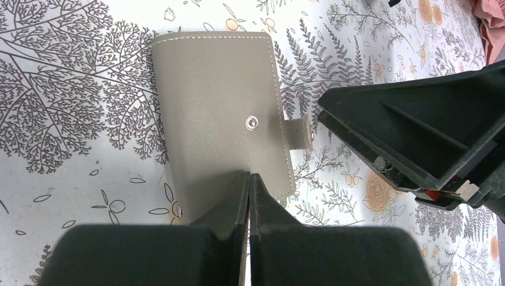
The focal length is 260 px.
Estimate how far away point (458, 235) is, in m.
0.354
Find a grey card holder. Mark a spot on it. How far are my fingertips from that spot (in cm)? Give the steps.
Where the fingertips would meet: at (250, 178), depth ≈ 14.9 cm
Grey card holder: at (227, 133), depth ≈ 14.4 cm
Forward = object depth − fingertip depth = 14.4 − 14.9 = -0.5 cm
Right of the fingertips ≈ -1.3 cm
Down from the fingertips ≈ -2.5 cm
Total distance = √(forward² + right² + down²) = √((-0.5)² + (-1.3)² + (-2.5)²) = 2.9 cm
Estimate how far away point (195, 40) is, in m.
0.136
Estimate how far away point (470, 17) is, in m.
0.439
